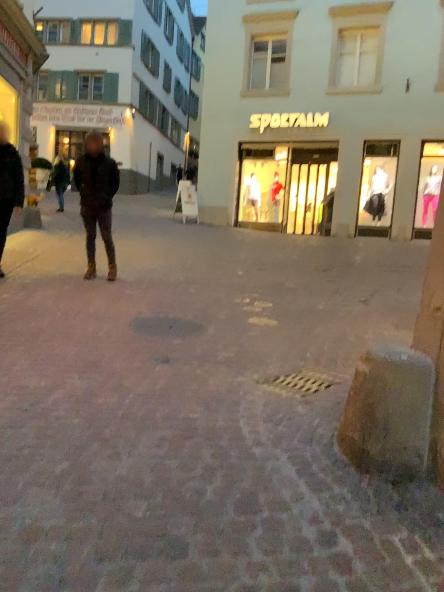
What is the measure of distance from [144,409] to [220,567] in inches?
47.8

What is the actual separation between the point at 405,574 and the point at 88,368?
2.26 metres

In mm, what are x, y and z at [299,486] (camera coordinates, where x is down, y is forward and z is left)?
(792, 2179, -322)

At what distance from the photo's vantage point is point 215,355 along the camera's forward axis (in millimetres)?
3903

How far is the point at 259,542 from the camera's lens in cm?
182

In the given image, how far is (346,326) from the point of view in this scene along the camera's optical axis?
4.94 metres

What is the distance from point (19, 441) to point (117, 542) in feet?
2.72

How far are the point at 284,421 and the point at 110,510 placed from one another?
1173mm

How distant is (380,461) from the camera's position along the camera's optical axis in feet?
7.39

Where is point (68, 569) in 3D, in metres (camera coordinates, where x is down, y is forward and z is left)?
(0.84, 1.61, 0.47)

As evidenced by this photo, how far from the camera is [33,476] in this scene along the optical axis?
2.07m

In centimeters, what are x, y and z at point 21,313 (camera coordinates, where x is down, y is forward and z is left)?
(16, 448, 172)

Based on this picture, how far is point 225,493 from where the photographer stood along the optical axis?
2081 mm

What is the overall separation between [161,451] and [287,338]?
90.1 inches

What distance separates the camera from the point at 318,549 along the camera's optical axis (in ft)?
5.94

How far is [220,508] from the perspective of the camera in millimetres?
1981

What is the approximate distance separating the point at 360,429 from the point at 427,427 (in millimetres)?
275

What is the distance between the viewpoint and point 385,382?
7.41 feet
